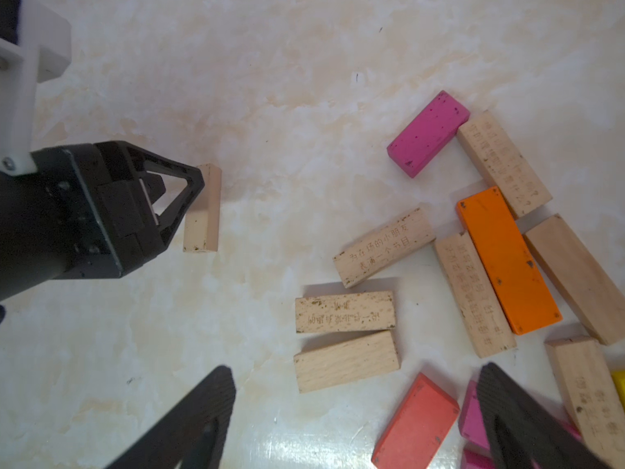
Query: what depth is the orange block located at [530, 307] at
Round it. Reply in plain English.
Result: About 18 cm from the camera.
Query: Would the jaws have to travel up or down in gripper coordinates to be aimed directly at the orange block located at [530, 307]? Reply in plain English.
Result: It's down in the gripper's frame.
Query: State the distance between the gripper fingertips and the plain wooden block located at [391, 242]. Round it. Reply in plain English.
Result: roughly 12 cm
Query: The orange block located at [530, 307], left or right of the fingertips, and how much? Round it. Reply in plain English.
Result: Best guess: 11 cm right.
